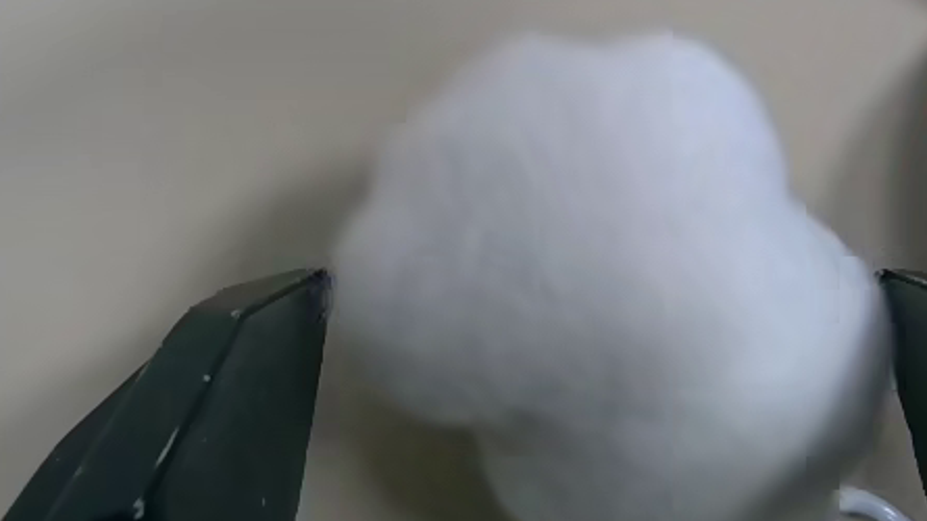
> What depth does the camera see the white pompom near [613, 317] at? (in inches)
3.1 in
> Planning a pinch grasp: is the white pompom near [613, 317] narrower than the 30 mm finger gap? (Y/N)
N
